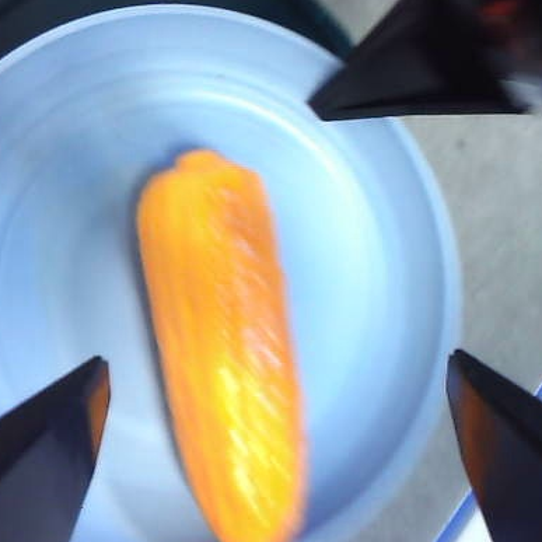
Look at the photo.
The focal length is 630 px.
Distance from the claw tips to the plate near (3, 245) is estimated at 16.3 centimetres.
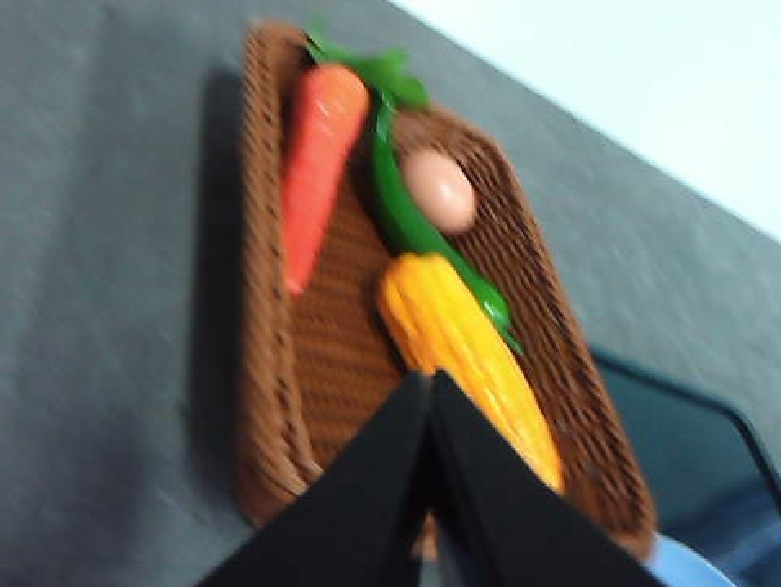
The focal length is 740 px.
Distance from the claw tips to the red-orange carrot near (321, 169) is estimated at 26.5 centimetres.
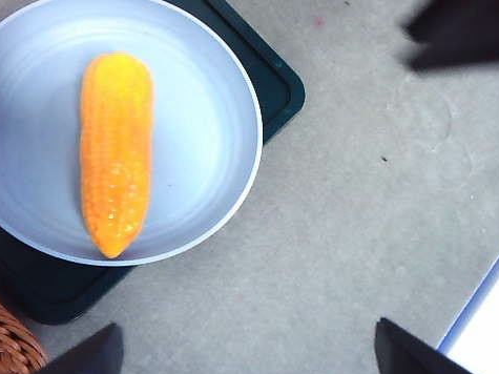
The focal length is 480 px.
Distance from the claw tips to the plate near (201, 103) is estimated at 27.3 centimetres.
